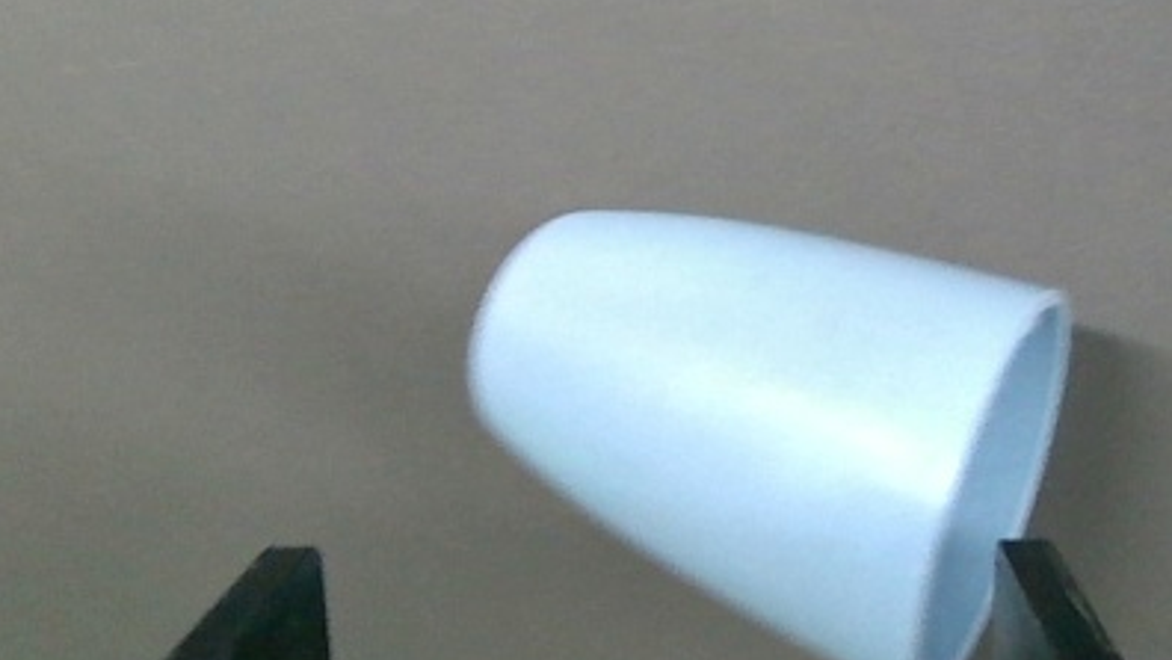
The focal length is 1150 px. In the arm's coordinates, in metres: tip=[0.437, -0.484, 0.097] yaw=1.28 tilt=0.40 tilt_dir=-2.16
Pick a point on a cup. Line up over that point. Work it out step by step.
Cup: pixel (759, 454)
Where the gripper would land: (747, 556)
Error right in the image: about 0.003 m
Error up in the image: about 0.018 m
Image right, in the arm's axes = (cos(yaw), sin(yaw)) = (cos(1.28), sin(1.28)) = (0.287, 0.958)
Image up, in the arm's axes = (-sin(yaw), cos(yaw)) = (-0.958, 0.287)
Move = error right * image right + error up * image up = 0.003 * (0.287, 0.958) + 0.018 * (-0.958, 0.287) = (-0.016, 0.008) m
Goal = tip + move = (0.437, -0.484) + (-0.016, 0.008) = (0.421, -0.476) m
Distance to move = sqrt((-0.016)^2 + 0.008^2) = 0.018 m
Lined up to begin with (within 0.02 m)? 0.018 < 0.02, so yes
